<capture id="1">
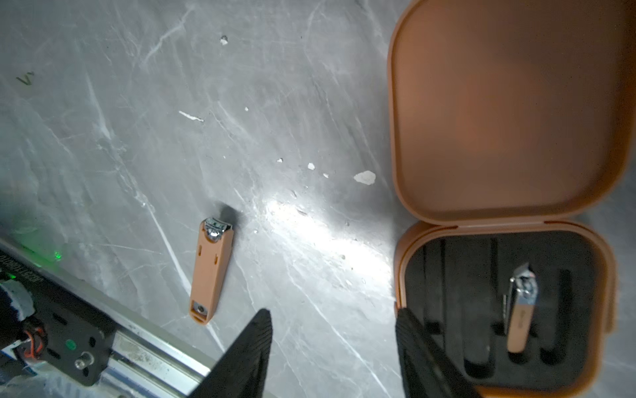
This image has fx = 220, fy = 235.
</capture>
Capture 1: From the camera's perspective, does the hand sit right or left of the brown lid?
left
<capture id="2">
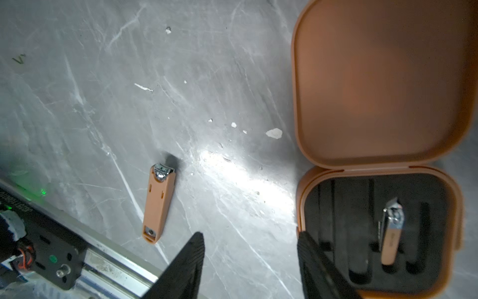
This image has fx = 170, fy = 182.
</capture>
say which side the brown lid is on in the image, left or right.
right
